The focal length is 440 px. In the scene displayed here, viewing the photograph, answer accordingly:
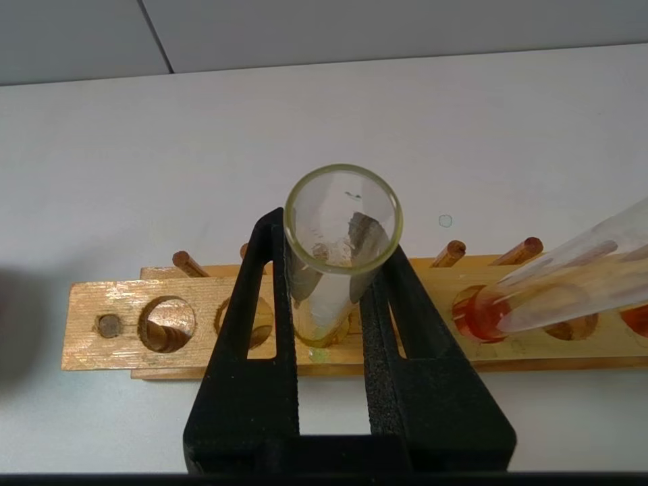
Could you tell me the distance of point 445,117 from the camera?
301 millimetres

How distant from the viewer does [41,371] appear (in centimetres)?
24.0

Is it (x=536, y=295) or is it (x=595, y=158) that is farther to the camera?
(x=595, y=158)

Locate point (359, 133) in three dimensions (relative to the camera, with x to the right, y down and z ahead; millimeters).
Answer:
(23, -74, 297)

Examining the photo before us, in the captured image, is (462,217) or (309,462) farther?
(462,217)

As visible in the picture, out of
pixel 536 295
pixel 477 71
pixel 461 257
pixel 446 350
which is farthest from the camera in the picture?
pixel 477 71

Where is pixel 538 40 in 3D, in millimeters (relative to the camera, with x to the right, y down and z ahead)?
(147, -140, 312)

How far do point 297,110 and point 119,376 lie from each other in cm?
20.7

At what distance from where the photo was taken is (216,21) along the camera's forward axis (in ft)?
0.90

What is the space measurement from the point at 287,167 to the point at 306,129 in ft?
0.11

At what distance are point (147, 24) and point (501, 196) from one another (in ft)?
0.83

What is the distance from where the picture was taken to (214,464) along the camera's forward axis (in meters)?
0.07

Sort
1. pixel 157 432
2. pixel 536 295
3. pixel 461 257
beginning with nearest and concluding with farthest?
pixel 536 295 → pixel 461 257 → pixel 157 432

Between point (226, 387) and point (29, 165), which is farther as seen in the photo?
point (29, 165)

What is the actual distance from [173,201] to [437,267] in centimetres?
17.8

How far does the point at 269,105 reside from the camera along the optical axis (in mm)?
306

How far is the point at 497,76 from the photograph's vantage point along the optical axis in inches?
12.30

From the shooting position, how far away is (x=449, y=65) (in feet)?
1.04

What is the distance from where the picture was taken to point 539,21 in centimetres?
29.6

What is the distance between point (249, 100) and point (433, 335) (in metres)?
0.26

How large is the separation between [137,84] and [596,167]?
32.0 centimetres

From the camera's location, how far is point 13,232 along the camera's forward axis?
0.892ft

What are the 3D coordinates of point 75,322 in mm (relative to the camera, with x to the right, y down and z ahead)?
(-98, 31, 163)
